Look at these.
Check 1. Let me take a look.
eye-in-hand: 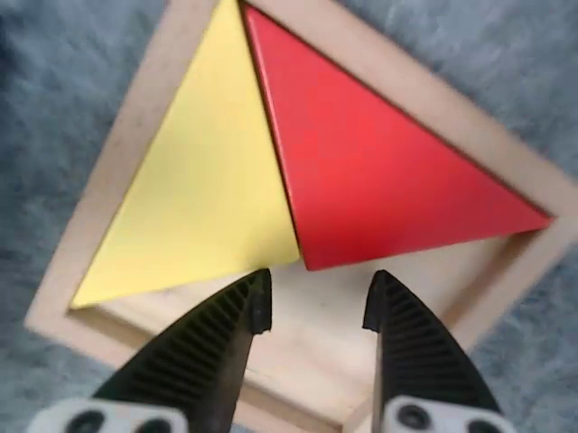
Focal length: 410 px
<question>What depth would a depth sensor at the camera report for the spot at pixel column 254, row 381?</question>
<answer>Somewhere near 15.3 centimetres.</answer>
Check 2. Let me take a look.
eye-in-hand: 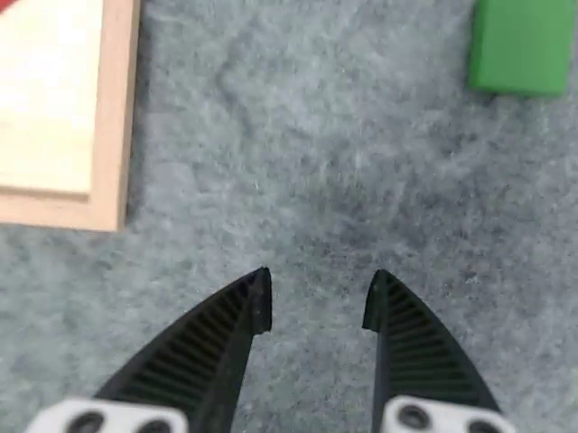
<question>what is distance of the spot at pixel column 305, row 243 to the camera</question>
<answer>Maybe 16.4 centimetres.</answer>
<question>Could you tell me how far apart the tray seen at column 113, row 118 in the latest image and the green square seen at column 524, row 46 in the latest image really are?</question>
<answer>They're about 15.3 centimetres apart.</answer>
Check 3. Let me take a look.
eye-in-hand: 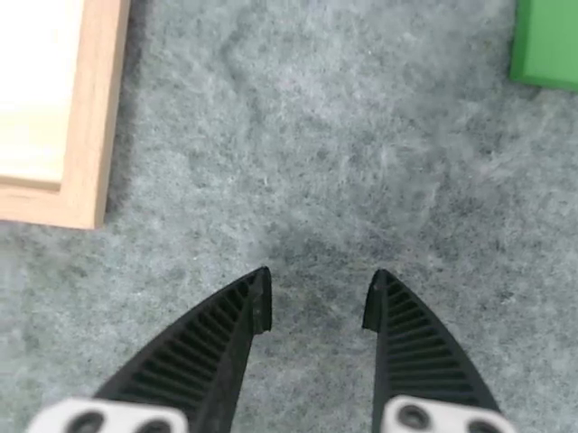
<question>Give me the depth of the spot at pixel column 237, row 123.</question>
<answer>13.4 centimetres, roughly.</answer>
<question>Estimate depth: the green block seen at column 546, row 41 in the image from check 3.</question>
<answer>Around 13.3 centimetres.</answer>
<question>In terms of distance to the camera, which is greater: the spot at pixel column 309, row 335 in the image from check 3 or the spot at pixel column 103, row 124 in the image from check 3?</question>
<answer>That's the spot at pixel column 309, row 335 in the image from check 3.</answer>
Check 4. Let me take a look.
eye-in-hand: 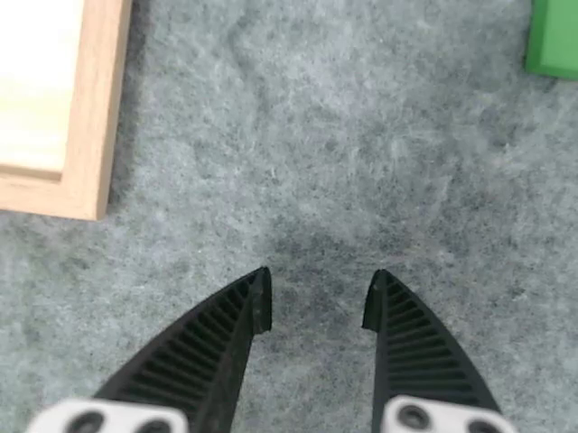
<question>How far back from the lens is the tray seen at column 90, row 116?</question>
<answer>That's 12.0 centimetres.</answer>
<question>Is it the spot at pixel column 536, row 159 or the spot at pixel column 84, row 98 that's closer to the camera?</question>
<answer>That would be the spot at pixel column 84, row 98.</answer>
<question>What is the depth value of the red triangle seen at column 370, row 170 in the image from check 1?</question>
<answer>12.4 centimetres from the camera.</answer>
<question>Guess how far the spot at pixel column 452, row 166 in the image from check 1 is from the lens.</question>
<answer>The camera is 12.2 centimetres from the spot at pixel column 452, row 166 in the image from check 1.</answer>
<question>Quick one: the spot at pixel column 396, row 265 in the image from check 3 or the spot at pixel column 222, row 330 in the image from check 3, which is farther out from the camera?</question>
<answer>The spot at pixel column 396, row 265 in the image from check 3 is more distant.</answer>
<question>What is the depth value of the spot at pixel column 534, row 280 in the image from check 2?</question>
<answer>That's 17.3 centimetres.</answer>
